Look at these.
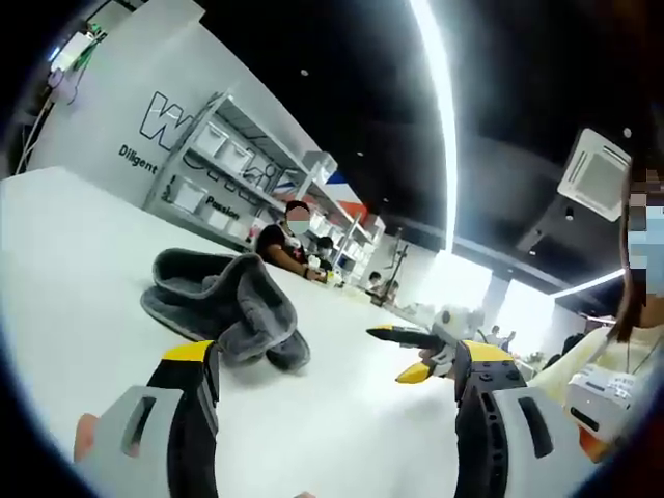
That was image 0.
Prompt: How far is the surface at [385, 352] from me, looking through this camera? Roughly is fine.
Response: It's roughly 0.6 metres from the lens.

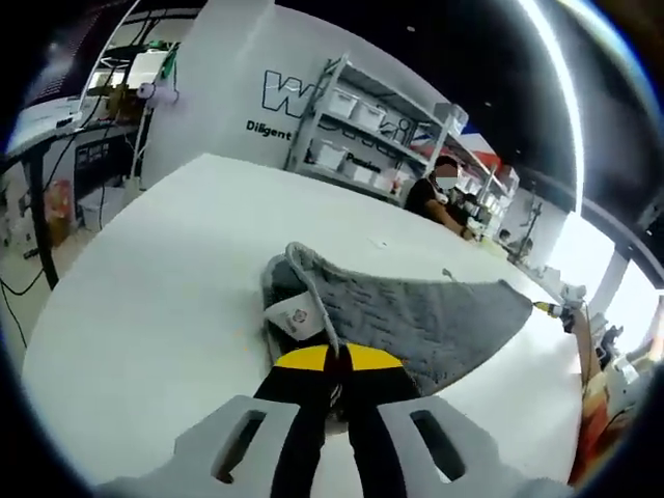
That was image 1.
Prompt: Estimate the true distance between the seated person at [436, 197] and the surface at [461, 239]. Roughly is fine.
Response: Roughly 0.6 metres.

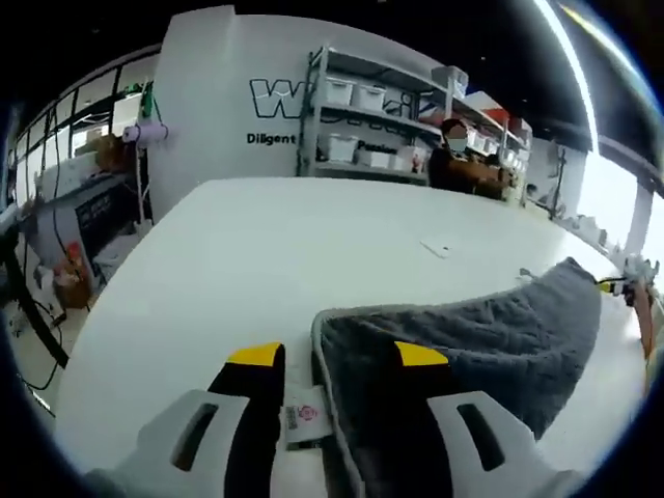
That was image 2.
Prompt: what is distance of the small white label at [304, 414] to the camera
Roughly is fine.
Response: The small white label at [304, 414] sits about 0.1 metres away.

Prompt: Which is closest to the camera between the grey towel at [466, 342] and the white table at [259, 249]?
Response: The grey towel is nearer.

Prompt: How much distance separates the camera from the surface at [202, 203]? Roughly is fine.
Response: The camera is 0.4 metres from the surface at [202, 203].

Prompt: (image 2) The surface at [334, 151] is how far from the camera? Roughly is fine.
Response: It's 2.0 metres away.

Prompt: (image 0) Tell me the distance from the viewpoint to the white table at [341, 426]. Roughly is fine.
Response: The camera is 0.2 metres from the white table at [341, 426].

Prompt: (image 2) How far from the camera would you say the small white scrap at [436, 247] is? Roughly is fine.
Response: Its depth is about 0.3 metres.

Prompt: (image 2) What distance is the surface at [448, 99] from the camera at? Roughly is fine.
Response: Around 1.9 metres.

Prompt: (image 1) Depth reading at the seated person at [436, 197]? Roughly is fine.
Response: Around 1.7 metres.

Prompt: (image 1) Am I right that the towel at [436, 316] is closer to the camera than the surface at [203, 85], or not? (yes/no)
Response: yes

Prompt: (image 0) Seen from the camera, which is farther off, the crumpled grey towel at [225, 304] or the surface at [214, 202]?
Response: The surface at [214, 202], by depth.

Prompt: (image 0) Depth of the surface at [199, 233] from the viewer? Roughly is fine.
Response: About 2.3 metres from the camera.

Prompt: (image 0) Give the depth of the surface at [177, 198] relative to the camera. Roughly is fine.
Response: It's about 1.6 metres away.

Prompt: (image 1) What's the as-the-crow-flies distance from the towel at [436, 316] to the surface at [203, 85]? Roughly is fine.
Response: Close to 2.6 metres.

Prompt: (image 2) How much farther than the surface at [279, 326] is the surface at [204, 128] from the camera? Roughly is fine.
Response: Approximately 1.5 metres.

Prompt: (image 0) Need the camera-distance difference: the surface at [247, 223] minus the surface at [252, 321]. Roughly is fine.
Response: 2.2 metres farther.

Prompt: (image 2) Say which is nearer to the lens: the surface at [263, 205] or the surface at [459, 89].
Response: The surface at [263, 205] is closer.

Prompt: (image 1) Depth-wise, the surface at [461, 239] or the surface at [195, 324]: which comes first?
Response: That would be the surface at [195, 324].

